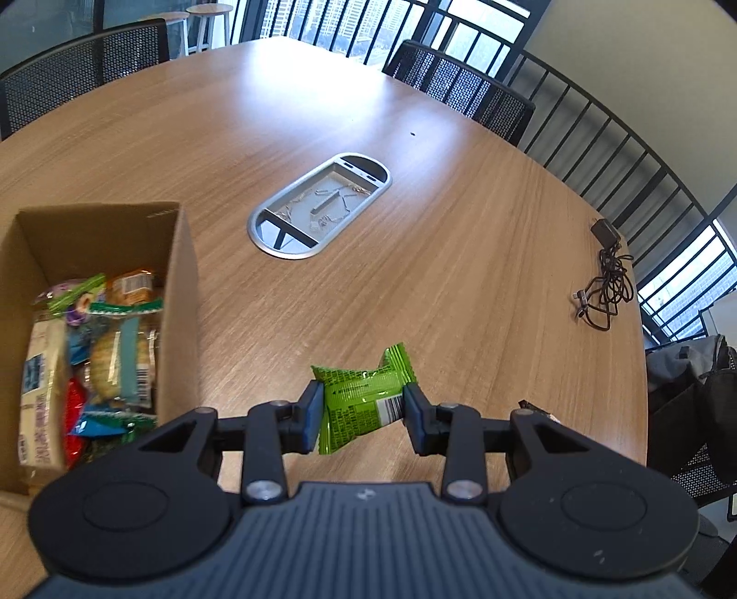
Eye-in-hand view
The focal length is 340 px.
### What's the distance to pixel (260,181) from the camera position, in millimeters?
roughly 390 millimeters

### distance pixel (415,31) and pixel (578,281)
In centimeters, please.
roughly 151.2 centimeters

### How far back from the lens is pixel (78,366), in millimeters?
roughly 186 millimeters

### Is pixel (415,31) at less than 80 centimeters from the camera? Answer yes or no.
no

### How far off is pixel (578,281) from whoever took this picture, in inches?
roughly 19.8 inches

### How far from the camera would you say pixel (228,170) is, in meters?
roughly 0.384 meters

